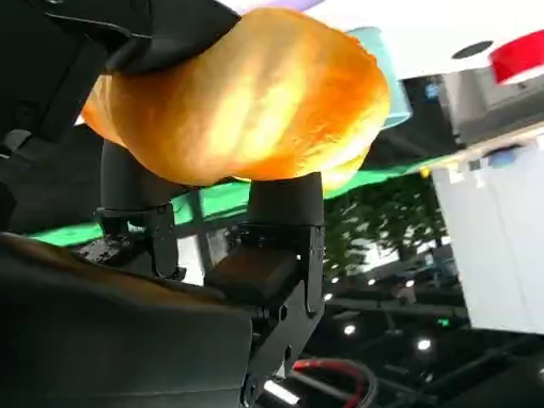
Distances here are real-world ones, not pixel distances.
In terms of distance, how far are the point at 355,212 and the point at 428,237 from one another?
843 mm

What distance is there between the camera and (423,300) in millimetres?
5486

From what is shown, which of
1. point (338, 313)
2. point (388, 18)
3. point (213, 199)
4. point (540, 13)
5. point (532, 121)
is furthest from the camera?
point (338, 313)

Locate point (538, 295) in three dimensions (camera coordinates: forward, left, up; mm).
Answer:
(2184, -1372, -473)

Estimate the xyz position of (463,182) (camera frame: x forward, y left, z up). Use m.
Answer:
(2.319, -1.045, 0.120)

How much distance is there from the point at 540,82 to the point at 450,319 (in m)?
4.088

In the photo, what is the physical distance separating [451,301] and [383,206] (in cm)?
187.7

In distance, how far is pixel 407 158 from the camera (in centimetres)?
102.2

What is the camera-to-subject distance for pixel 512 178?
2074mm

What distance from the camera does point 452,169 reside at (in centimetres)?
224.0

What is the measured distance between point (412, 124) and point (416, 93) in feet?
0.240

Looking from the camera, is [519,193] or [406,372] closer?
[519,193]

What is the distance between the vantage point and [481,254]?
2400mm

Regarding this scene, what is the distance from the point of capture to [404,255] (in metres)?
4.512

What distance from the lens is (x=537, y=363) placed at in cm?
357.7

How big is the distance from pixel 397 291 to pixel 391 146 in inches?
196.74

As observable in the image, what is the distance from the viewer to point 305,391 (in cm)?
521.1

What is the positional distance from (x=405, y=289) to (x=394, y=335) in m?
0.632

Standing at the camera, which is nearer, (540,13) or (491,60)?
(540,13)

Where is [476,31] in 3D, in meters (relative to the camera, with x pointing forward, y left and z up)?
(0.519, -0.250, 0.212)

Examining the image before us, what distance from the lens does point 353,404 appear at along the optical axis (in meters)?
4.537

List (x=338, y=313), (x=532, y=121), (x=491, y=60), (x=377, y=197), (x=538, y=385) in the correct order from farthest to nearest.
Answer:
1. (x=338, y=313)
2. (x=377, y=197)
3. (x=538, y=385)
4. (x=532, y=121)
5. (x=491, y=60)
